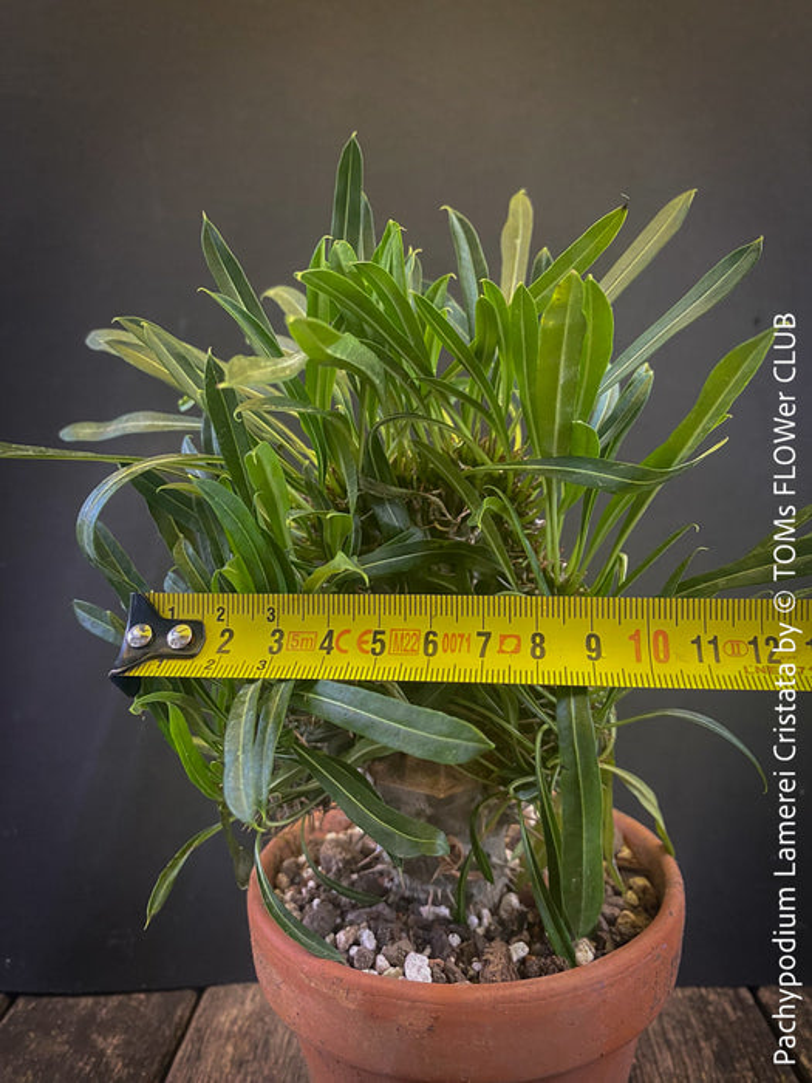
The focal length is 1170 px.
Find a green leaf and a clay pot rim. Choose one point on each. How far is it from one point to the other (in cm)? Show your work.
Green leaf: at (580, 813), depth ≈ 21.6 cm
Clay pot rim: at (508, 987), depth ≈ 22.2 cm
Gap in the image plane ≈ 3.7 cm
Depth gap = 22.2 − 21.6 = 0.6 cm
Total distance = √(gap in the image plane² + depth gap²) = √(3.7² + 0.6²) = 3.7 cm
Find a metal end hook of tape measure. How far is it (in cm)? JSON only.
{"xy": [152, 641], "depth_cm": 23.0}
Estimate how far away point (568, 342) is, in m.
0.21
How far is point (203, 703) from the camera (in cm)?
24.4
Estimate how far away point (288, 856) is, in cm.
29.6
